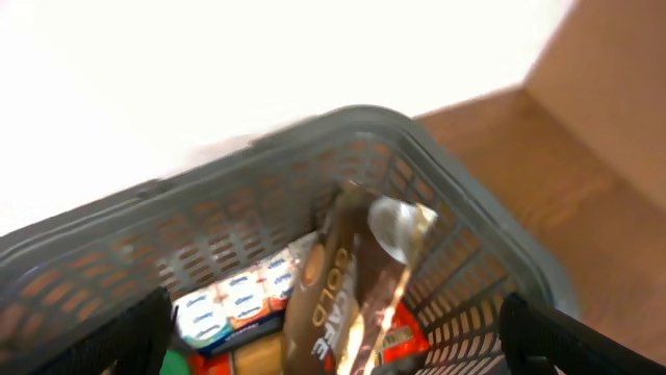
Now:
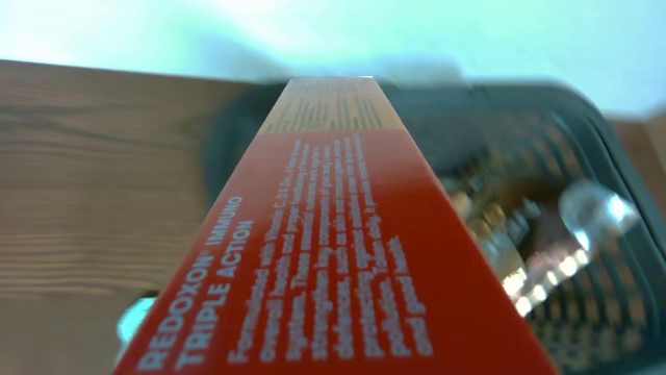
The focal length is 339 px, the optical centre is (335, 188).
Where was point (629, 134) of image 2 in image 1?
[516, 103]
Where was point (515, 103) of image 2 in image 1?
[322, 139]
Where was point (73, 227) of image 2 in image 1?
out of view
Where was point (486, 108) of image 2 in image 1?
[291, 157]
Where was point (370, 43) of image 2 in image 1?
[213, 126]
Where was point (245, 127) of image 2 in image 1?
hidden
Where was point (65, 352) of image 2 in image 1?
out of view
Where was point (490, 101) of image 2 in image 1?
[286, 150]
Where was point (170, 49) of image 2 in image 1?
[12, 211]
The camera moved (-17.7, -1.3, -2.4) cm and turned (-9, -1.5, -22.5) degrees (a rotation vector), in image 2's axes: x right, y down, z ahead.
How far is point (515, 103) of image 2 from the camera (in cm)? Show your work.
In image 1: (322, 139)
Lens distortion: small
Corrected for the turn = (322, 139) rotated by (9, 1.5, 22.5) degrees = (361, 85)
Parallax in x = 361 - 515 = -154 px
Pixels from centre = 361 - 335 = 26 px
Depth = (focal length * move right - pixels from centre * move ahead) / parallax = (339 * (-17.7) - 26 * (-2.4)) / (-154) = (-6000.3 - (-62.4)) / (-154) = -5937.9 / (-154) = 38.6 cm
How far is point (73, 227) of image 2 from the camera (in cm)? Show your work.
In image 1: out of view, so can't triangulate
Estimated depth ≈ 44.8 cm
